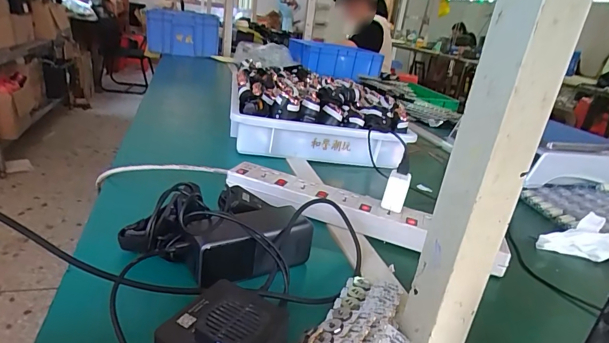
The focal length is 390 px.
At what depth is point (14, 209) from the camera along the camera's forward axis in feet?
6.49

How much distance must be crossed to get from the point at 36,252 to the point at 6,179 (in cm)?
97.5

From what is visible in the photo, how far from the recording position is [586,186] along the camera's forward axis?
0.79 m

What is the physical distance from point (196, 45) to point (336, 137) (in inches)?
66.28

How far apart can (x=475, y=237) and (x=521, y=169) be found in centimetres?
5.9

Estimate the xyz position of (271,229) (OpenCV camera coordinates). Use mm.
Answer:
(-34, 61, 407)

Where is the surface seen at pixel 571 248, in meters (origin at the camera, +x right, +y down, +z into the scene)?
(0.390, 0.112, 0.568)

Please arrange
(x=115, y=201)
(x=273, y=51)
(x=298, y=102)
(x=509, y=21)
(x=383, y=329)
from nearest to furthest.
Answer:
(x=509, y=21) < (x=383, y=329) < (x=115, y=201) < (x=298, y=102) < (x=273, y=51)

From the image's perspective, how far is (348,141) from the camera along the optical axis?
77.2 cm

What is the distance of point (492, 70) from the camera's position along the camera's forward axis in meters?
0.26

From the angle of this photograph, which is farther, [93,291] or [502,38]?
[93,291]

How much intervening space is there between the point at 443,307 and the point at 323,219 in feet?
0.82

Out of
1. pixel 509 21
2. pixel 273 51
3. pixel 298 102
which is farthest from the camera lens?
pixel 273 51

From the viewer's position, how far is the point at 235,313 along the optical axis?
28.1cm

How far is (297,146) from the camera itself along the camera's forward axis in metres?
0.77

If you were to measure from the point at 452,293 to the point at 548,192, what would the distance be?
55.8 centimetres

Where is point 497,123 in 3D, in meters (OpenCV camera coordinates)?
(0.127, -0.032, 0.257)

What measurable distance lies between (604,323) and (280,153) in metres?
0.57

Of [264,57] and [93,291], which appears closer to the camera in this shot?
[93,291]

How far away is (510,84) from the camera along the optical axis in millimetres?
248

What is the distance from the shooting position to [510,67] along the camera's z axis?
9.69 inches

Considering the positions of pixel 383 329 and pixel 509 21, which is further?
pixel 383 329

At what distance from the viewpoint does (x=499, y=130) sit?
256 millimetres
